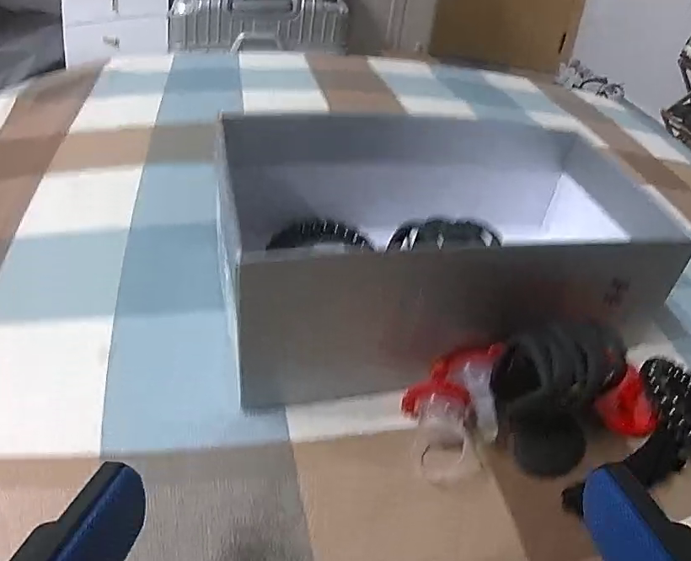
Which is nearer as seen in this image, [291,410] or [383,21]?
[291,410]

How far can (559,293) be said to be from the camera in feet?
0.565

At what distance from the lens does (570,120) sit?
465 millimetres

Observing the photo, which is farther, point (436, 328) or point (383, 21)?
point (383, 21)

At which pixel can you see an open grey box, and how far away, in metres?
(447, 296), 0.158 metres

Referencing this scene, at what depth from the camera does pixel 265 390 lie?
0.543 feet

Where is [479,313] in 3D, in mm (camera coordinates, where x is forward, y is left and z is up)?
(167, -44, -11)

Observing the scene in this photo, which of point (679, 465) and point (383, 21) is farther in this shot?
point (383, 21)

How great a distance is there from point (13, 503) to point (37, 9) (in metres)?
2.072

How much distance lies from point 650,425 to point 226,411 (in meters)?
0.161

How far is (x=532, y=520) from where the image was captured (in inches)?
5.83

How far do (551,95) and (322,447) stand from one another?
1.652ft

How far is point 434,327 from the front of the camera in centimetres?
16.6

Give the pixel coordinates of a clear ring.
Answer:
(447,456)

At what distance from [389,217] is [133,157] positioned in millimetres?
164

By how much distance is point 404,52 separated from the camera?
1.552 metres

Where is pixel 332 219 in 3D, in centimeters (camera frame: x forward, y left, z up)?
(24.4, 0.6, 2.9)

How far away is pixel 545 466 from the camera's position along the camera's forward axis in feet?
0.528

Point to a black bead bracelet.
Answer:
(683, 414)

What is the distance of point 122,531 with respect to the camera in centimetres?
9.2
